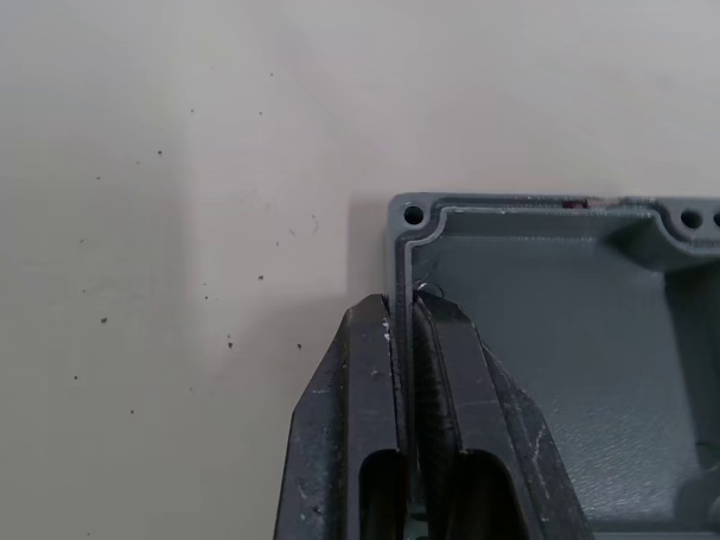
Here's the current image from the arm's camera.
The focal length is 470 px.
Query: Report the point-to-point distance between the lid seen at 565,331 and pixel 81,275. Measure in cm. A rough figure will do.
Result: About 11 centimeters
Query: depth of pixel 414,391
Measure in cm. A rough figure will do.
Result: About 8 centimeters
Query: Please determine how far apart pixel 182,372 and pixel 414,391 are. Measure in cm. A rough figure will do.
Result: About 5 centimeters
Query: What's the camera depth reading for the lid seen at 565,331? Measure in cm. A rough figure will do.
Result: About 10 centimeters
Query: distance pixel 271,223 and pixel 243,332
Measure in cm. A rough figure will do.
Result: About 3 centimeters
Query: Find the depth of pixel 271,223. Measure in cm. A rough figure will do.
Result: About 11 centimeters
Query: Pixel 657,243 is how far from the camera? Measure in cm. A rough figure will do.
Result: About 10 centimeters
